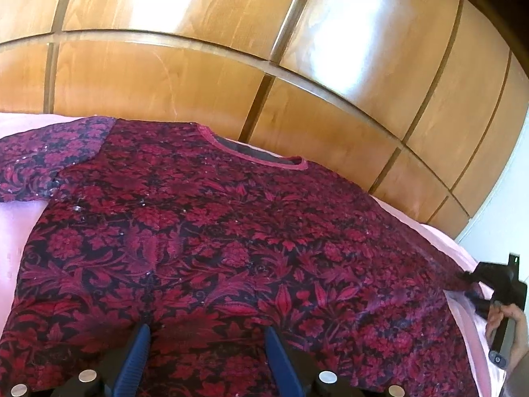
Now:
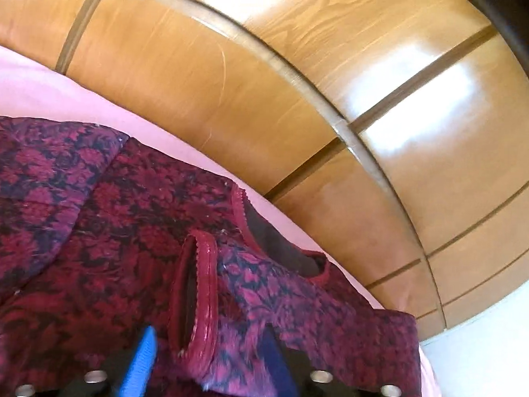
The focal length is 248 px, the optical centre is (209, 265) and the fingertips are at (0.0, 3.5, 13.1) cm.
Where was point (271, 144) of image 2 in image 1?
[222, 100]
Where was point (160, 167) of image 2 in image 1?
[143, 128]
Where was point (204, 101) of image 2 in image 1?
[161, 92]
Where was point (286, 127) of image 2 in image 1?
[227, 84]
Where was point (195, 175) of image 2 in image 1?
[169, 124]
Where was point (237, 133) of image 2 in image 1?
[194, 104]
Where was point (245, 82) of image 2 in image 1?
[181, 68]
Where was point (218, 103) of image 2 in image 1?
[170, 90]
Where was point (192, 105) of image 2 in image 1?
[153, 99]
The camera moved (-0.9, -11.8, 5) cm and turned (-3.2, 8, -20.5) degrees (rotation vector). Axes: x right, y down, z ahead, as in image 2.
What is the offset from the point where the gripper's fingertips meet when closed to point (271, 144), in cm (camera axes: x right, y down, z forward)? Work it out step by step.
Match in image 1: (222, 100)
Lens distortion: too large to triangulate
Depth by eye ~ 29.0 cm
Right of the camera ~ 8.1 cm
Down from the camera ~ -15.9 cm
From the fingertips = (right, down, depth) - fingertips = (8.1, -15.9, 29.0) - (0.0, 3.5, 13.1) = (8.1, -19.4, 15.9) cm
Would closing now pinch that exact spot? no
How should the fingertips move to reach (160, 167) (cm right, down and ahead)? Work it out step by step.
Match in image 1: (143, 128)
Lens distortion: too large to triangulate
Depth by eye ~ 17.7 cm
Right of the camera ~ -3.8 cm
Down from the camera ~ -7.5 cm
From the fingertips = (right, down, depth) - fingertips = (-3.8, -7.5, 17.7) - (0.0, 3.5, 13.1) = (-3.8, -11.0, 4.6) cm
Would closing now pinch that exact spot? no
